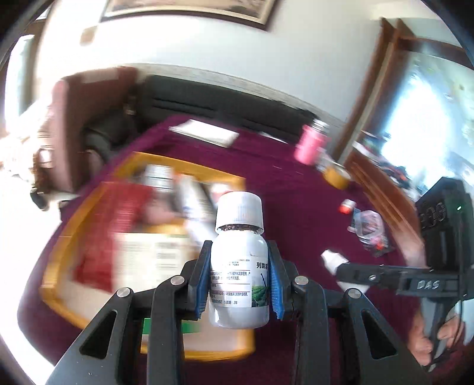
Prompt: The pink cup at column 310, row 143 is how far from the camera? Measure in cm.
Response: The pink cup at column 310, row 143 sits about 61.5 centimetres away.

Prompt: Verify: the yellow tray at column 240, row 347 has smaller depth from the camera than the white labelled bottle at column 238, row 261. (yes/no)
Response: no

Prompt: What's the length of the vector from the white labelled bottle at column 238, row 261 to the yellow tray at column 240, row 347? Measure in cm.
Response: They're about 14.3 centimetres apart.

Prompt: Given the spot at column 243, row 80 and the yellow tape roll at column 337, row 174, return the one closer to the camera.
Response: The yellow tape roll at column 337, row 174, by the look of it.

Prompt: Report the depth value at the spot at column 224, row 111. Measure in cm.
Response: Roughly 137.8 centimetres from the viewpoint.

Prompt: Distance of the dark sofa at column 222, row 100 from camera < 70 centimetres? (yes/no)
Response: no

